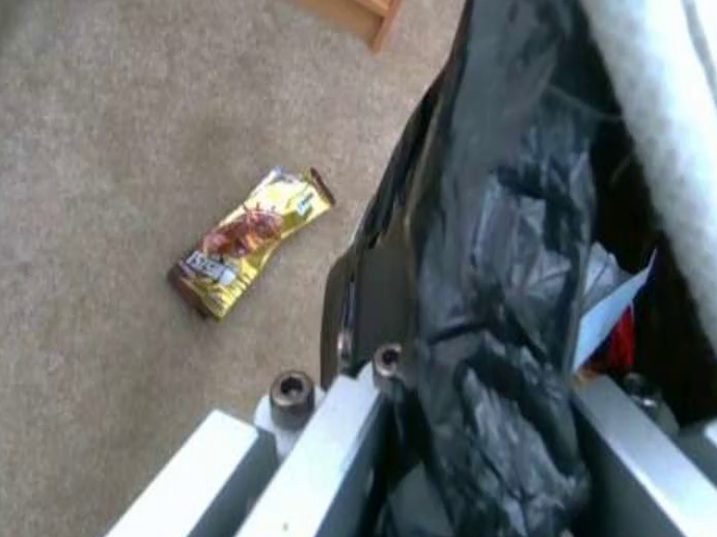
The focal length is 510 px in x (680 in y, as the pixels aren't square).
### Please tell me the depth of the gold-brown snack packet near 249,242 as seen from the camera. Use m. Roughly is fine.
Looks like 0.60 meters.

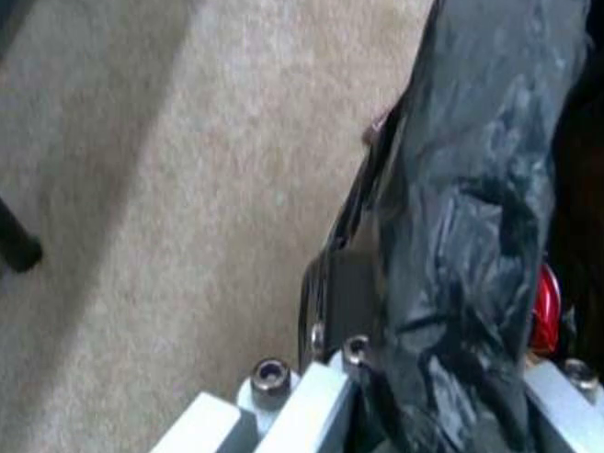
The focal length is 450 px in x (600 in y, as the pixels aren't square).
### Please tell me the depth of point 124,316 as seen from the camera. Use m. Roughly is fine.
Looks like 0.45 meters.

